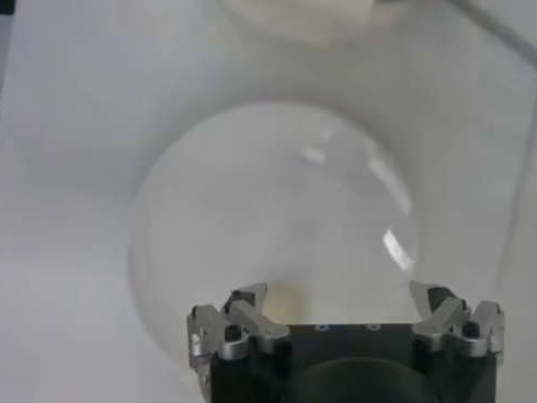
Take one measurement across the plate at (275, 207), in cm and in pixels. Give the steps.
True span ≈ 30.4 cm
Edge pixels: (130, 250), (409, 198)
Span in the image = sqrt((409 - 130)^2 + (250 - 198)^2) = 284 px
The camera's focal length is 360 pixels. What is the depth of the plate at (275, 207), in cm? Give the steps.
Depth = focal length * true span / span in the image = 360 * 30.4 / 284 = 38.5 cm
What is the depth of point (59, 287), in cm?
34.9
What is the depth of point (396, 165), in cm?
42.5
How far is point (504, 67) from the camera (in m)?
0.46
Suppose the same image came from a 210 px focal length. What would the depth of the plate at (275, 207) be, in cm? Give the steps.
Depth = focal length * true span / span in the image = 210 * 30.4 / 284 = 22.5 cm
